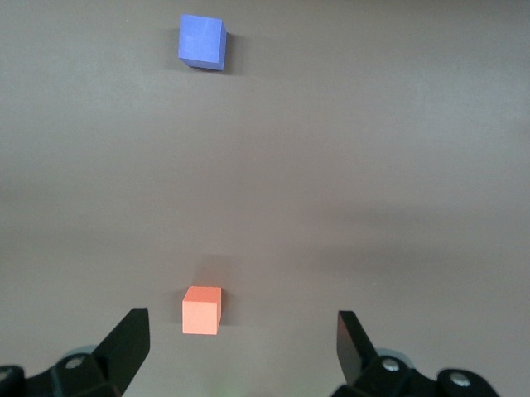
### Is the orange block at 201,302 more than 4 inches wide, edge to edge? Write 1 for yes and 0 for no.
0

